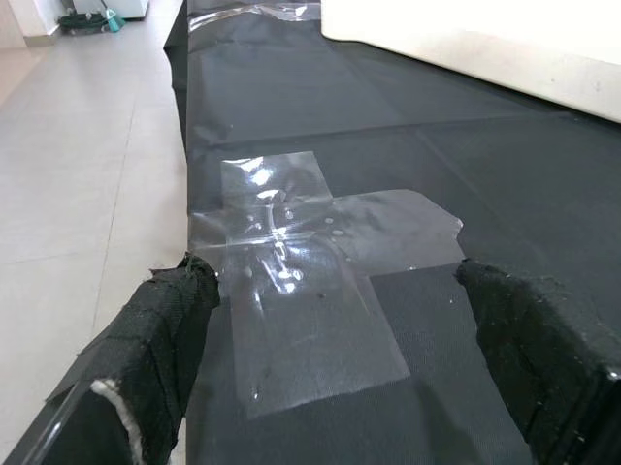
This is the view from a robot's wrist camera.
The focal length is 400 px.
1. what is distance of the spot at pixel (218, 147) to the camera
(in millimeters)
268 millimeters
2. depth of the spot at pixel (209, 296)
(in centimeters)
9.8 centimeters
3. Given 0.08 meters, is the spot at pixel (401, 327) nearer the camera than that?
nope
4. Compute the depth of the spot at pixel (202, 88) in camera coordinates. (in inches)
13.2 inches
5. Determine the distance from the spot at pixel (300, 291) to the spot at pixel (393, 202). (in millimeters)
81 millimeters
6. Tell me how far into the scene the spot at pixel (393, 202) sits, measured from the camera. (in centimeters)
22.5 centimeters
